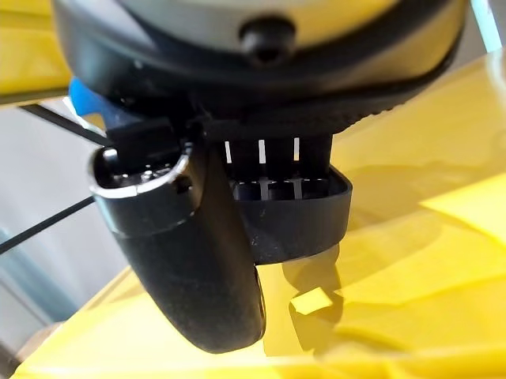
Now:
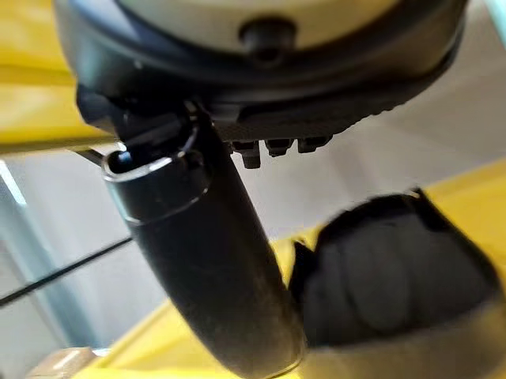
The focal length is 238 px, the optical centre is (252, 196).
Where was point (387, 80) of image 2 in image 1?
on the gripper
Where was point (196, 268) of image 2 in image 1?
on the gripper
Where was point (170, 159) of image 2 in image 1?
moved
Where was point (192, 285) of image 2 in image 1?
on the gripper
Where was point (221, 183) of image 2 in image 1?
on the gripper
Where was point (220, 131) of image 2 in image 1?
on the gripper
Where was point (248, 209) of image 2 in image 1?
on the gripper
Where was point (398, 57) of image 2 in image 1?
on the gripper
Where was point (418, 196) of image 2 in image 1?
hidden
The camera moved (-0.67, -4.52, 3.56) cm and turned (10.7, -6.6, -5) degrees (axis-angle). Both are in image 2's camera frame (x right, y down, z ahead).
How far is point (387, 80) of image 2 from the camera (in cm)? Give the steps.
Same point in image 1: it moves with the camera, so can't triangulate
Depth ≈ 5.4 cm
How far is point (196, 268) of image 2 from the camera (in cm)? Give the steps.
Same point in image 1: it moves with the camera, so can't triangulate
Depth ≈ 7.0 cm
